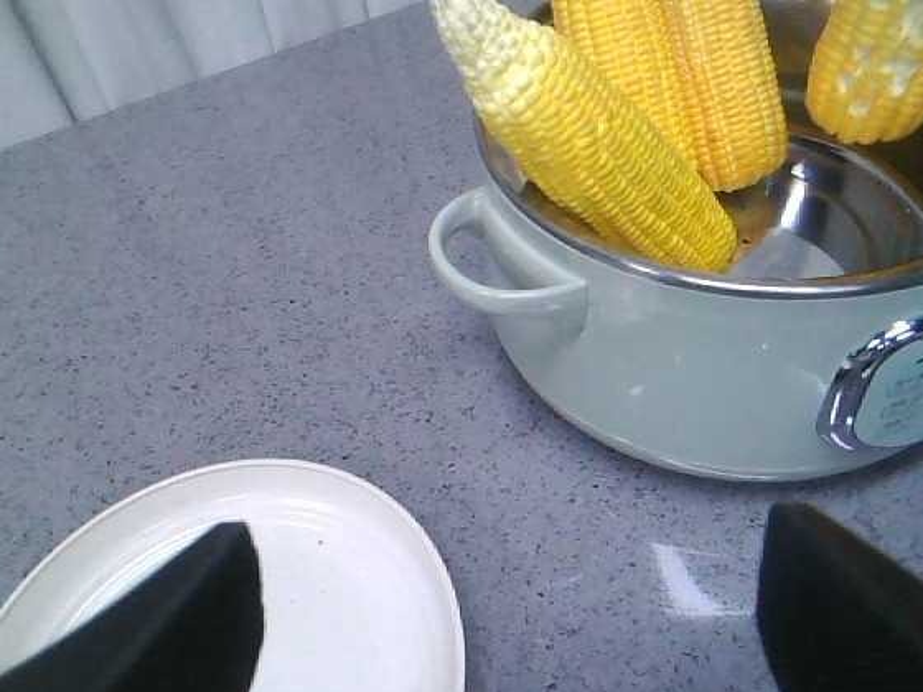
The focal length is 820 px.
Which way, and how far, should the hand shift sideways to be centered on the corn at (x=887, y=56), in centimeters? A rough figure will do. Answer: Looks like 15 centimeters to the right.
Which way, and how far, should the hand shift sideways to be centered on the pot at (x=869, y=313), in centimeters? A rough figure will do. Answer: Looks like 12 centimeters to the right.
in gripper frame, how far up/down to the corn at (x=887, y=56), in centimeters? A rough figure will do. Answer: Go 6 centimeters up.
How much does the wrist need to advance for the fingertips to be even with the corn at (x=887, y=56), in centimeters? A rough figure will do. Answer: 24 centimeters.
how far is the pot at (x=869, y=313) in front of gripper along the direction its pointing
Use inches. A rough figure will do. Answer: Around 6 inches to go.
